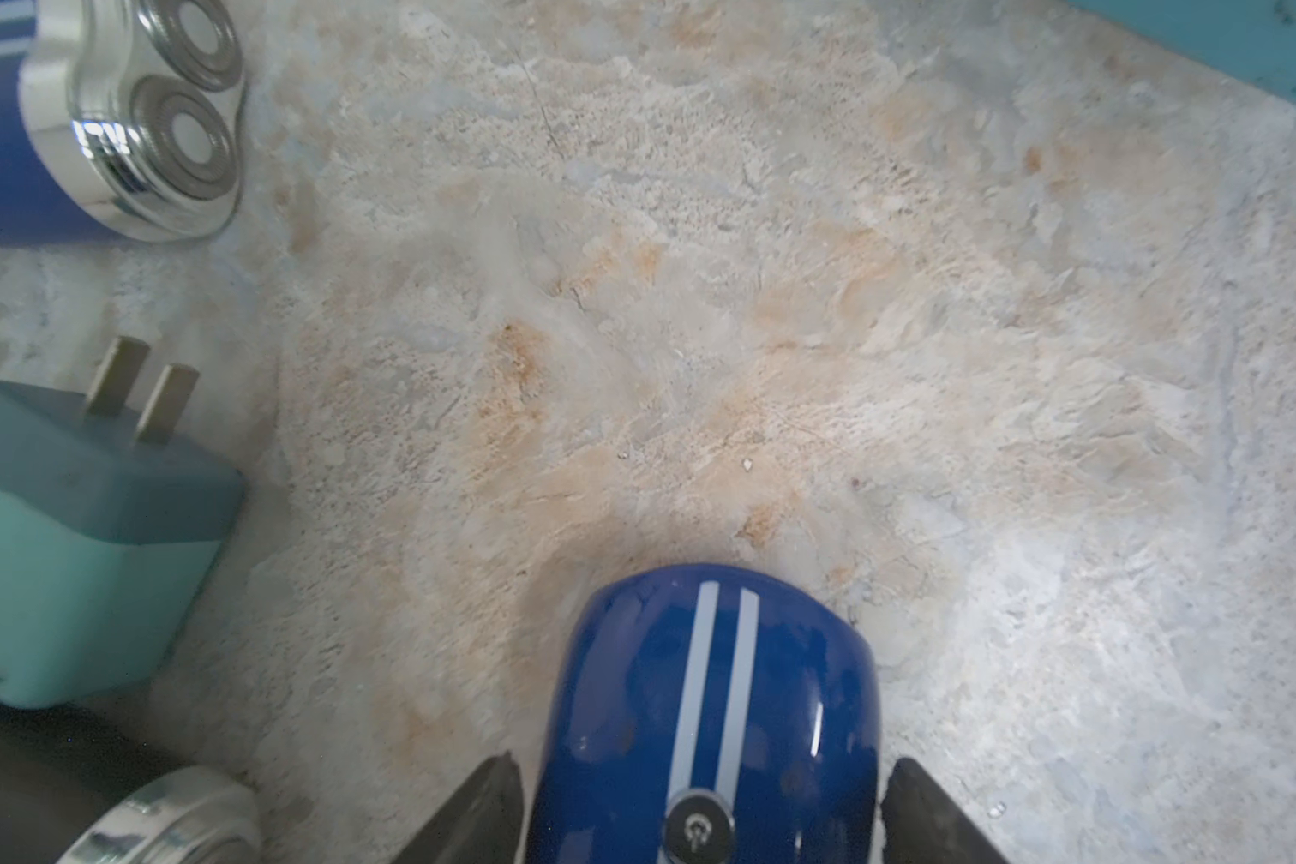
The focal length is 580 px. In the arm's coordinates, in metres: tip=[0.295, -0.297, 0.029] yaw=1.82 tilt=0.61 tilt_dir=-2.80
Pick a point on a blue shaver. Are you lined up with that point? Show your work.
Blue shaver: pixel (705, 680)
Spot straight below the gripper: (701, 778)
Error right in the image: about 0.002 m
Error up in the image: about 0.018 m
Image right, in the arm's axes = (cos(yaw), sin(yaw)) = (cos(1.82), sin(1.82)) = (-0.247, 0.969)
Image up, in the arm's axes = (-sin(yaw), cos(yaw)) = (-0.969, -0.247)
Move = error right * image right + error up * image up = 0.002 * (-0.247, 0.969) + 0.018 * (-0.969, -0.247) = (-0.018, -0.003) m
New position = tip + move = (0.295, -0.297) + (-0.018, -0.003) = (0.277, -0.300) m
Length of the move = sqrt((-0.018)^2 + (-0.003)^2) = 0.018 m
Lined up (within 0.02 m)? 0.018 < 0.02, so yes
